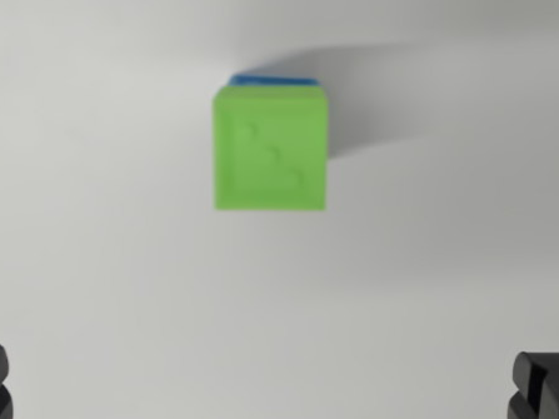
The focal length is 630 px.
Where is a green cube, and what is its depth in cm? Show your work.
Location: (270, 128)
Edges: (214, 147), (327, 147)
Apparent span = 327 - 214 = 113 px
Physical span ≈ 5.2 cm
Depth = focal length × physical span / apparent span = 630 × 5.2 / 113 = 29.0 cm
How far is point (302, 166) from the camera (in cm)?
29.9
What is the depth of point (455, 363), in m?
0.45
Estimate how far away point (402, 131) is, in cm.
40.1
